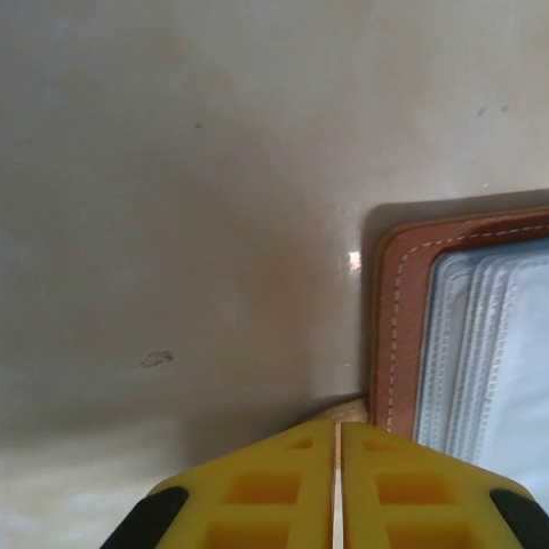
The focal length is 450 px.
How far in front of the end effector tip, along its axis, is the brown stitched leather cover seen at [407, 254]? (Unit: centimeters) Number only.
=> 0.6
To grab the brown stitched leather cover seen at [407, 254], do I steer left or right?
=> right
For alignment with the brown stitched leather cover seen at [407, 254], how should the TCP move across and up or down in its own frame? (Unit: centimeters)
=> 1.2 right / 4.0 up
